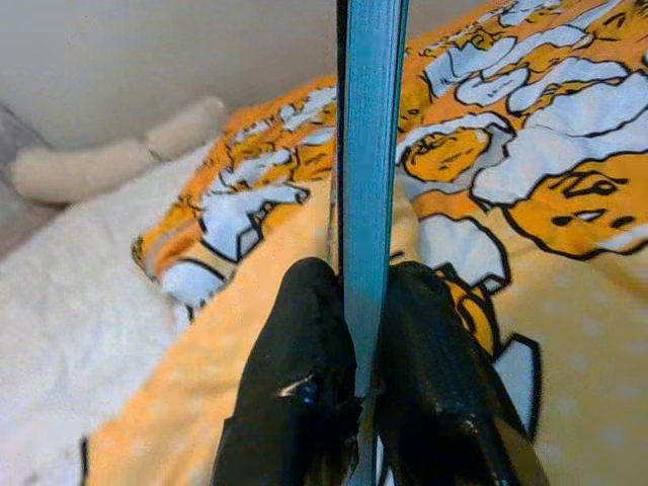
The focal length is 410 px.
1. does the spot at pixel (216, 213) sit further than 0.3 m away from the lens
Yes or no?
Yes.
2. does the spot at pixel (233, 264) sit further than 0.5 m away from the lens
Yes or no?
No.
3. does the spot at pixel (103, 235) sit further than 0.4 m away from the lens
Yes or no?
Yes.
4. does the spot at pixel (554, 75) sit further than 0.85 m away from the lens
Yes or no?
No.
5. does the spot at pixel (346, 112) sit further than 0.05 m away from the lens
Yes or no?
Yes.
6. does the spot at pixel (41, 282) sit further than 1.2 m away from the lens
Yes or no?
No.
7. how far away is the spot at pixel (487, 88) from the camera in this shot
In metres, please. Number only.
0.590
